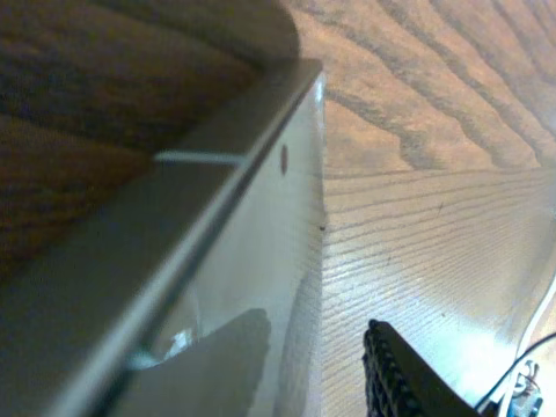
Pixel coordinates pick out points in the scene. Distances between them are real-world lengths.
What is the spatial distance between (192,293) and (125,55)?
0.04 meters

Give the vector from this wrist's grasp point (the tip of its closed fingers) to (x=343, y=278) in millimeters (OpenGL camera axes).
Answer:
(14, 10, -30)

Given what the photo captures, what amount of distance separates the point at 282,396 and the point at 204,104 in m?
0.09

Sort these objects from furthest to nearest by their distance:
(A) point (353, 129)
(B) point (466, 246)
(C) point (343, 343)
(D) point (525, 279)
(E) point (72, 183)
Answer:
(D) point (525, 279)
(B) point (466, 246)
(C) point (343, 343)
(A) point (353, 129)
(E) point (72, 183)

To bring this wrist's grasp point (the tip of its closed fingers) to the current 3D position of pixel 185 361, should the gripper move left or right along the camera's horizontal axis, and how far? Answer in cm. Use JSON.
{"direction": "left", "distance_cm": 2.5}

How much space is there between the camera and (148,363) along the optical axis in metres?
0.06

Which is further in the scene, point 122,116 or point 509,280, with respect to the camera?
point 509,280

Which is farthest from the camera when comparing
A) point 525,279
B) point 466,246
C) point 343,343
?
point 525,279

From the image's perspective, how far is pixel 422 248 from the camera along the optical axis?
0.16m

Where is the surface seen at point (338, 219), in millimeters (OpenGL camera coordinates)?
(18, -3, -111)

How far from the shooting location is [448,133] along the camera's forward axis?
139 millimetres

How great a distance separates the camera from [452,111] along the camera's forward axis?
0.444 ft

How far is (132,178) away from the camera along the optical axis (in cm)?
6.6

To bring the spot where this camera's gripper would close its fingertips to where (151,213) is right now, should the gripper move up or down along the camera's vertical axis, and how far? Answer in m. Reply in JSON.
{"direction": "up", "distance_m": 0.033}

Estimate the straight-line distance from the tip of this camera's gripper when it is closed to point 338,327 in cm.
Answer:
4.3

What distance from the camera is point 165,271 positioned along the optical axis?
0.204 ft

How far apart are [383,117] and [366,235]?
40 mm

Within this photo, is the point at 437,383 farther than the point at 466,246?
No

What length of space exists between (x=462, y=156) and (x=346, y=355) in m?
0.10

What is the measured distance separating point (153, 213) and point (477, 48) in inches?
5.14

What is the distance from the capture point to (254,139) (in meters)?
0.07

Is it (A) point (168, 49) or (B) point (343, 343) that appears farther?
(B) point (343, 343)

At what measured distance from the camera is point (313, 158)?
0.304 ft

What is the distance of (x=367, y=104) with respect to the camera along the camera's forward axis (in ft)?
0.33

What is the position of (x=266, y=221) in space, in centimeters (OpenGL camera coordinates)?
(-0.2, -0.3, -8.4)

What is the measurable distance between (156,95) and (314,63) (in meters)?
0.04

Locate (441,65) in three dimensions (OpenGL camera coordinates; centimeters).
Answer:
(5.4, 4.7, -11.9)
